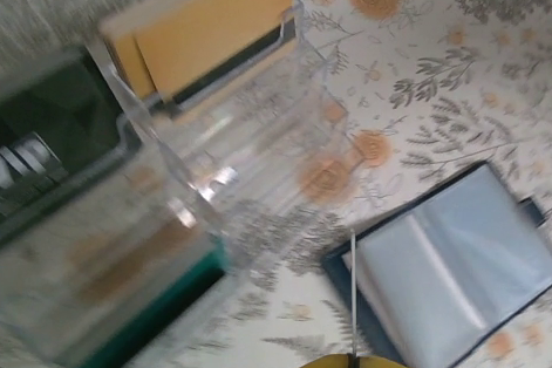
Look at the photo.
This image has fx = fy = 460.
The true width of the wallet at [462, 258] is 4.0 inches.
